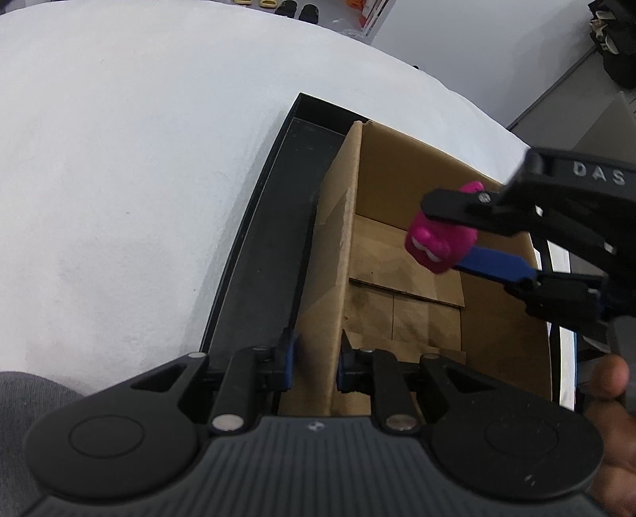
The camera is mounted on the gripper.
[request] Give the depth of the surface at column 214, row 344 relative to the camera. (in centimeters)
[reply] 16 centimeters
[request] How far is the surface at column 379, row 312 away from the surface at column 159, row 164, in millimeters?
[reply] 198 millimeters
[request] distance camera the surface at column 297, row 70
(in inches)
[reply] 12 inches
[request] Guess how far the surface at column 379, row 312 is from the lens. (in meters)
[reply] 0.20 meters
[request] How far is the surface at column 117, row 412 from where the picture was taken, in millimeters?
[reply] 53 millimeters
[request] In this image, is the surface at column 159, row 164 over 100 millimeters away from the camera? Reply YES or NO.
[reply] YES
